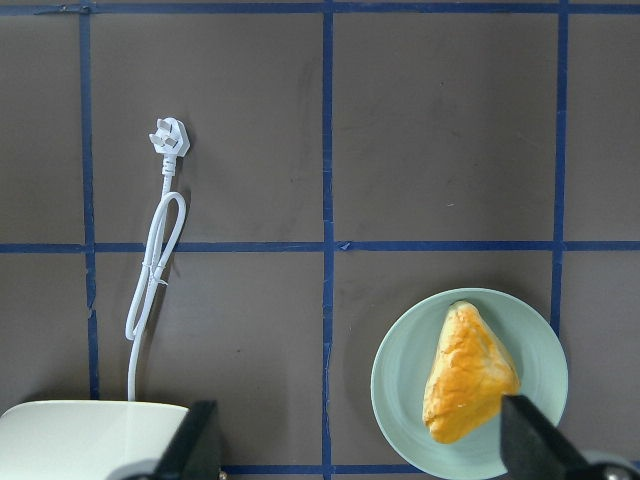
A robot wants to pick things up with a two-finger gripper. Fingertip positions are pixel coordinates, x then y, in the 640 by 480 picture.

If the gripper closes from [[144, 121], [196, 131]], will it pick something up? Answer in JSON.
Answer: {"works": false, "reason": "off_balance"}

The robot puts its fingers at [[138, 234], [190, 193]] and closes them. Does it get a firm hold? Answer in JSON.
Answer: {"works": false, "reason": "slips"}

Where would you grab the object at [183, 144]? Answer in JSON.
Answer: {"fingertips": [[141, 233], [173, 239]]}

